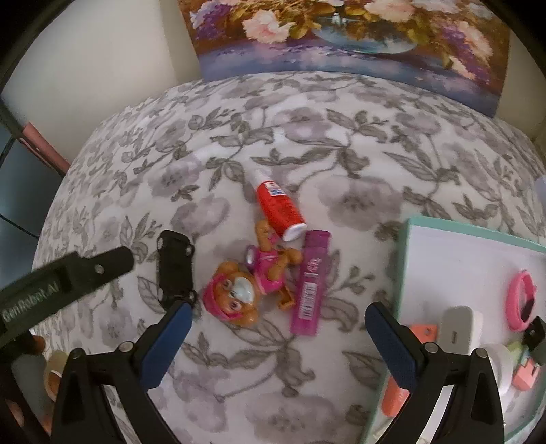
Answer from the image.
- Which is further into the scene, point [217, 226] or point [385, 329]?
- Point [217, 226].
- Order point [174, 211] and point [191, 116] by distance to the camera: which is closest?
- Point [174, 211].
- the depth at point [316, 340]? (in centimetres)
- 14.3 cm.
